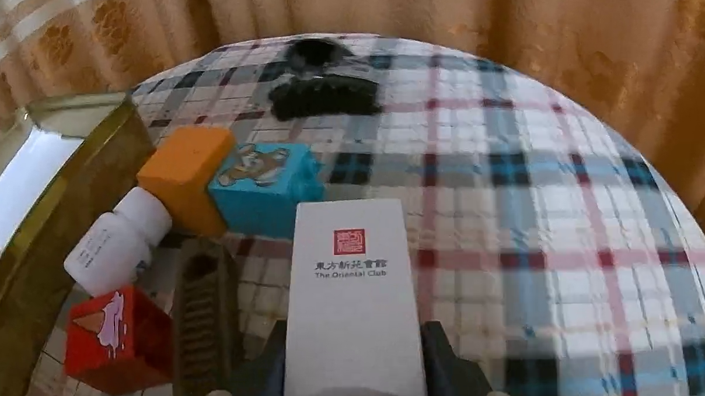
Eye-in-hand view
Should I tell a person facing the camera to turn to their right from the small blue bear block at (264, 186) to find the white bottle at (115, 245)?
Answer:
yes
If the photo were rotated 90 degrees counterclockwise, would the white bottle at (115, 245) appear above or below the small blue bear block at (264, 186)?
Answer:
below
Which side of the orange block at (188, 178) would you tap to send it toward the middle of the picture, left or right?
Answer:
left
